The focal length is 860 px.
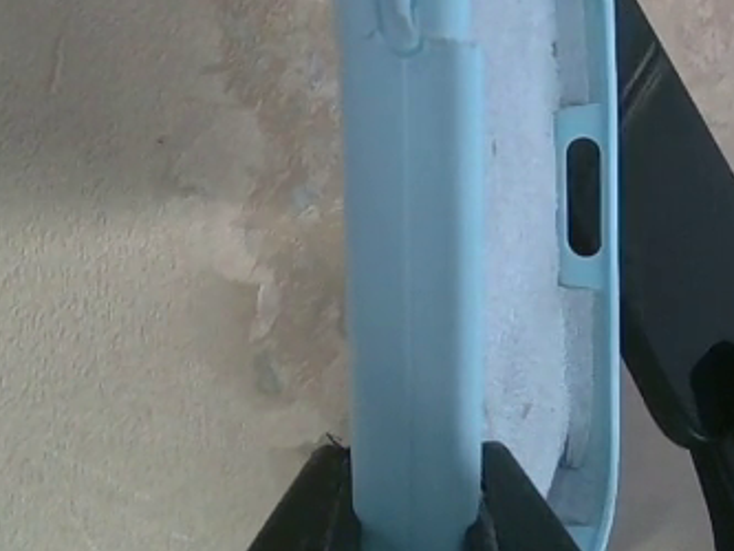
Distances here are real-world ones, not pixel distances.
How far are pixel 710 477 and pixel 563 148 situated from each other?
0.356 feet

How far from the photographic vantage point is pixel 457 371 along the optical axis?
0.07 meters

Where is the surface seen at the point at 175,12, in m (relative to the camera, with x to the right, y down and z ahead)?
(-0.040, -0.054, 0.175)

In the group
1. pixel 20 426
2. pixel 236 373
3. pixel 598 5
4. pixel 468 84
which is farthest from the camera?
pixel 236 373

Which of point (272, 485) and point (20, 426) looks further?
point (272, 485)

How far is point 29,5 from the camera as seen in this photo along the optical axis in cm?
15.6

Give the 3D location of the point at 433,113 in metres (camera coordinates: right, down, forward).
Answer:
(0.005, -0.013, 0.068)

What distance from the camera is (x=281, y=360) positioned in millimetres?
195

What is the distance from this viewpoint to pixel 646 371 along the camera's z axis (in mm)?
185

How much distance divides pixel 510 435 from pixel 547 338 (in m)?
0.02

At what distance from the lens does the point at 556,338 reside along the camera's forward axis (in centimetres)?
13.5

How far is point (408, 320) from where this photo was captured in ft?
0.24

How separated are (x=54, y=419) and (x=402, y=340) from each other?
11.1 cm

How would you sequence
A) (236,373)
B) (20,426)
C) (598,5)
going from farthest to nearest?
(236,373) → (20,426) → (598,5)

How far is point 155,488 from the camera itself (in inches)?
6.99

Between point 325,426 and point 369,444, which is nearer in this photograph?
point 369,444

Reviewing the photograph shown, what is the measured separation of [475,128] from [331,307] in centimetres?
13.7

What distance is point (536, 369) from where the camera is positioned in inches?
5.11

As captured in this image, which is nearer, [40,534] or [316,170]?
[40,534]

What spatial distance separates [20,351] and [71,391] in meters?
0.01

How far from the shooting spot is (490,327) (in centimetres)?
11.5

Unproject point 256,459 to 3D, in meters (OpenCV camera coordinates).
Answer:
(-0.024, 0.039, 0.192)
